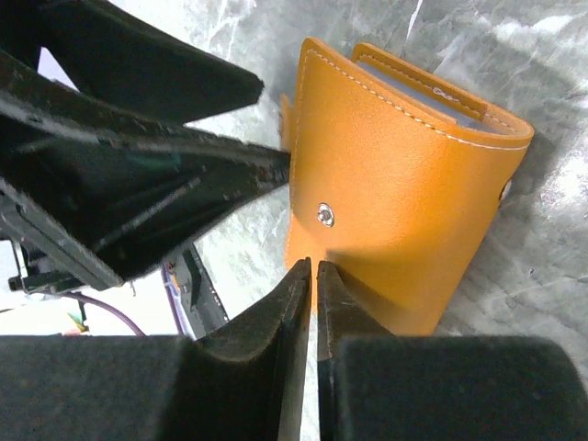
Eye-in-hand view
How far away from the viewer does the spot at pixel (310, 64) sit? I need it in millimetres.
Answer: Around 123 millimetres
Looking at this photo, is the spot at pixel (110, 25) farther from the camera than the spot at pixel (513, 20)?
Answer: Yes
How much further from the lens than the spot at pixel (313, 111) is the spot at pixel (186, 321)? I need it in millimetres.
Answer: Around 398 millimetres
What's the distance to the spot at pixel (490, 90) from the camera position? I need it in millimetres.
Answer: Around 104 millimetres
What's the straight distance from the spot at pixel (110, 25) over to the spot at pixel (310, 64)? I need it in millimetres.
Answer: Around 95 millimetres
